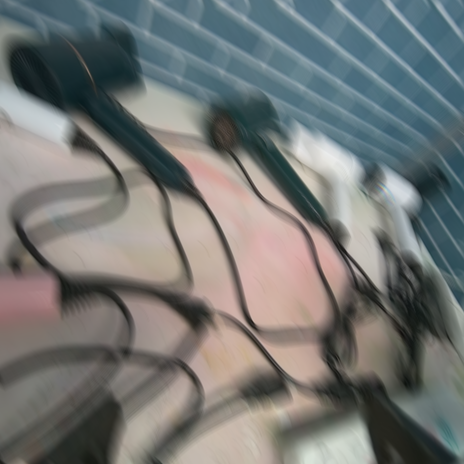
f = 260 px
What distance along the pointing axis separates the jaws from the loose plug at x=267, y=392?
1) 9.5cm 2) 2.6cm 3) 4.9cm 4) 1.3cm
1
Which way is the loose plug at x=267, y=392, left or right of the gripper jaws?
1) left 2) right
2
